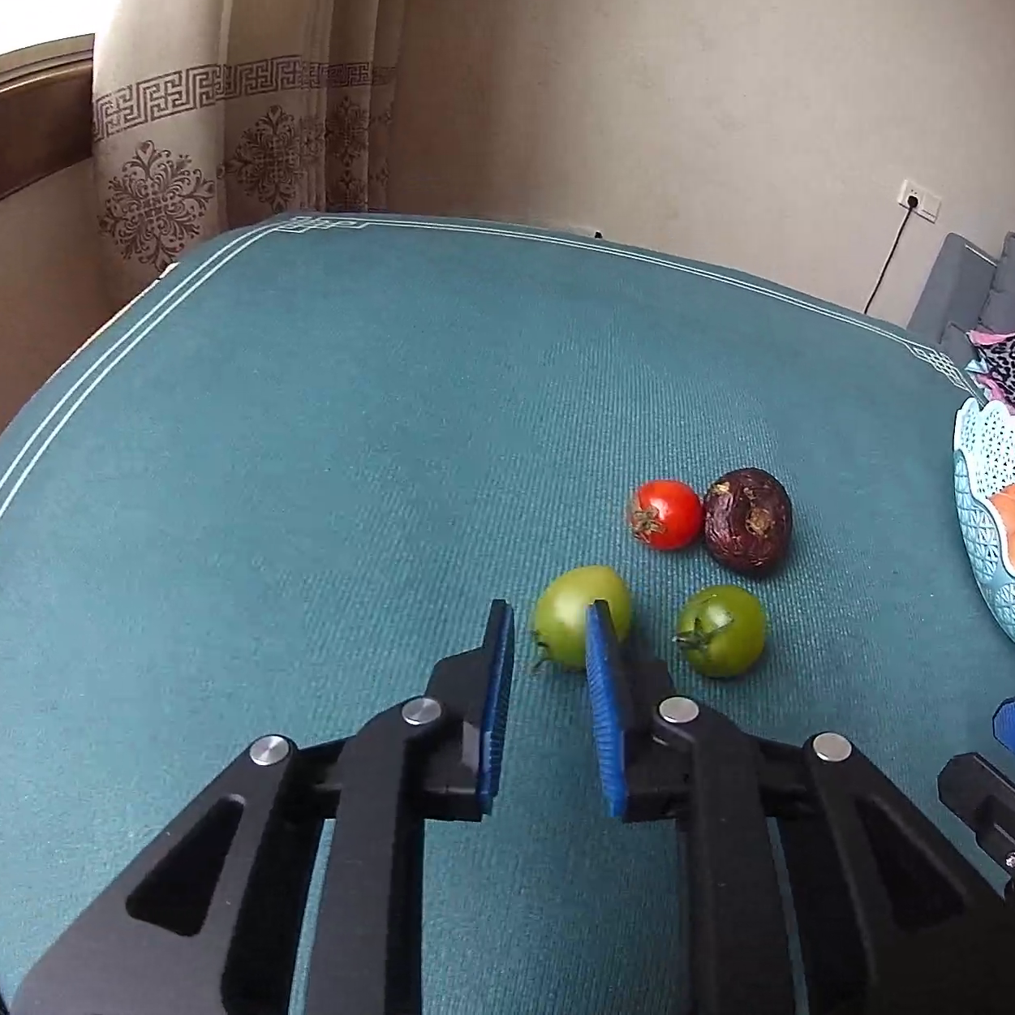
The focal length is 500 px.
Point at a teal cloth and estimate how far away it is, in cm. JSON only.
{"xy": [277, 492], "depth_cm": 17.3}
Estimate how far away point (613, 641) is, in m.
0.105
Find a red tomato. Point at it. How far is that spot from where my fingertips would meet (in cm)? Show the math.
Where the fingertips would meet: pixel (543, 622), depth: about 13.1 cm
Red tomato: pixel (665, 514), depth: about 17.7 cm
Ahead = object depth - fingertip depth = 17.7 - 13.1 = 4.6 cm
Right of the fingertips: about 4.4 cm
Down from the fingertips: about -2.7 cm
Distance = sqrt(ahead^2 + right^2 + down^2) = sqrt(4.6^2 + 4.4^2 + (-2.7)^2) = 6.9 cm
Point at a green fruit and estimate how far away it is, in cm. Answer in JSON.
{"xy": [724, 628], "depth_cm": 14.3}
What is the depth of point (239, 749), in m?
0.111
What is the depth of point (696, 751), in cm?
6.8
